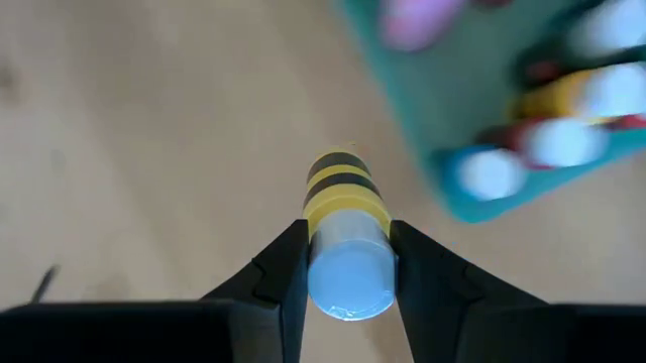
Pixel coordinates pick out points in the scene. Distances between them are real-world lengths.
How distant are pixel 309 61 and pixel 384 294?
0.777 feet

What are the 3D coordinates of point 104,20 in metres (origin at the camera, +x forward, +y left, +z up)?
(0.297, 0.198, 0.145)

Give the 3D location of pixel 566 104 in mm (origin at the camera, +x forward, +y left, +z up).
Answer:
(195, -147, 45)

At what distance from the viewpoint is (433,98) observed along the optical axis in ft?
0.901

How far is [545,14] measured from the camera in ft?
0.857

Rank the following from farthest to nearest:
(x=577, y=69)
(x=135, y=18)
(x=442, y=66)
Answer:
(x=135, y=18), (x=442, y=66), (x=577, y=69)

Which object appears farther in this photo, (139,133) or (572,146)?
(139,133)

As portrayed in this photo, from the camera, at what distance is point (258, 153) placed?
0.292 metres

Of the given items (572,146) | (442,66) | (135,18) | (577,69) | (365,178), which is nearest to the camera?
(365,178)

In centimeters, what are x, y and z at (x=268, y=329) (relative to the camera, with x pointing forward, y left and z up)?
(5.2, 0.8, -2.4)

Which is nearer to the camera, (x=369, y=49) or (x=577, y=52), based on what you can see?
(x=577, y=52)

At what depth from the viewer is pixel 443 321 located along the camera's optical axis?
68 millimetres

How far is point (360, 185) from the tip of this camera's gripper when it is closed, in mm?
20

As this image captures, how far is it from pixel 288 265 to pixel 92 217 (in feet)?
1.049

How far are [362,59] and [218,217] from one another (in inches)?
7.44

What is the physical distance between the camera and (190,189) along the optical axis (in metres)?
0.301

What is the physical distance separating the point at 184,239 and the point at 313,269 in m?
0.253

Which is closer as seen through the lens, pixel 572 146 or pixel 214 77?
pixel 572 146

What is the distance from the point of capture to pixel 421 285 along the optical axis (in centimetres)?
7.8

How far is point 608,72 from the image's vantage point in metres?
0.172

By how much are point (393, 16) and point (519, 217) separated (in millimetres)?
193

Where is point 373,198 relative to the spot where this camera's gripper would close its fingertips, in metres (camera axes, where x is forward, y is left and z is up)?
(0.004, -0.008, 0.012)

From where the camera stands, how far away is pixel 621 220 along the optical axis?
26.7 cm

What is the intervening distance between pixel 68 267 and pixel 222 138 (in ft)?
0.664

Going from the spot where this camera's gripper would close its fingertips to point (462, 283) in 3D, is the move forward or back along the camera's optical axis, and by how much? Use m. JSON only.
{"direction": "back", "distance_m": 0.043}

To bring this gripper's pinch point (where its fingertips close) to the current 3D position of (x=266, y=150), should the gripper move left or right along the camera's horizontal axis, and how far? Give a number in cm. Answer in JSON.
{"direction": "left", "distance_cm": 5.9}

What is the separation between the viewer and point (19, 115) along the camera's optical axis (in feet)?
1.021
